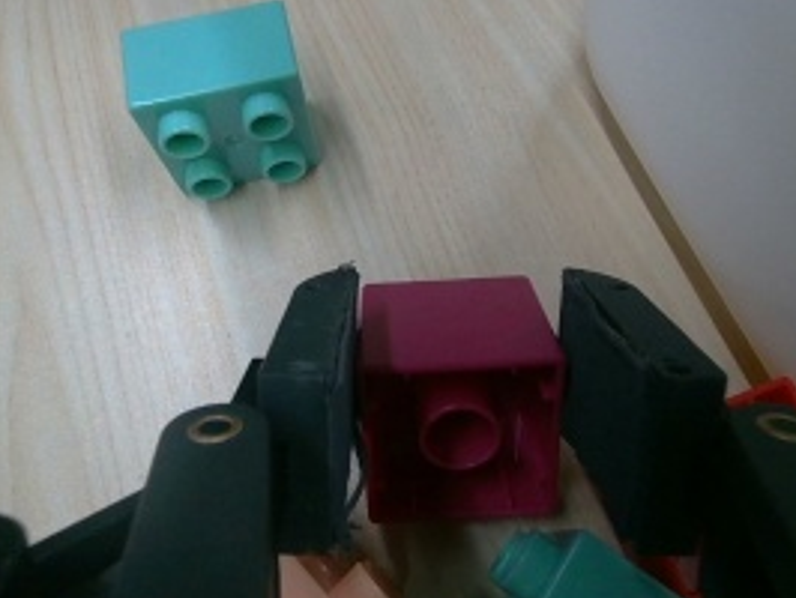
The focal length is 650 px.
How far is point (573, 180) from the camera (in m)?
0.14
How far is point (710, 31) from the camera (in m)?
0.10
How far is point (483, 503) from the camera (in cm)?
9.4
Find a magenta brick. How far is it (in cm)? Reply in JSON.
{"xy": [459, 396], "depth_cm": 8.7}
